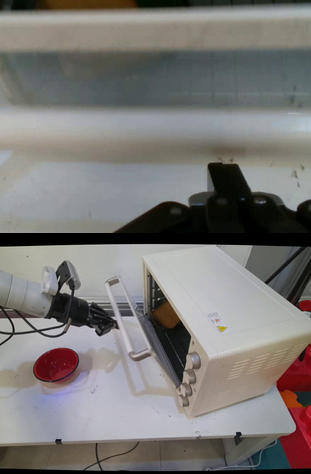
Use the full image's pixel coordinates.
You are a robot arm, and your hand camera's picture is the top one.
If you stretched a string from the point at (x=99, y=205) straight to the point at (x=202, y=172), how long would it be in centimeters? Digits only.
10.9
From this vantage point, how far off is the point at (x=140, y=208) in centimeters? Digits only.
42.0
How far off is the point at (x=141, y=190) from the point at (x=3, y=194) in centimeters? Digits only.
14.5
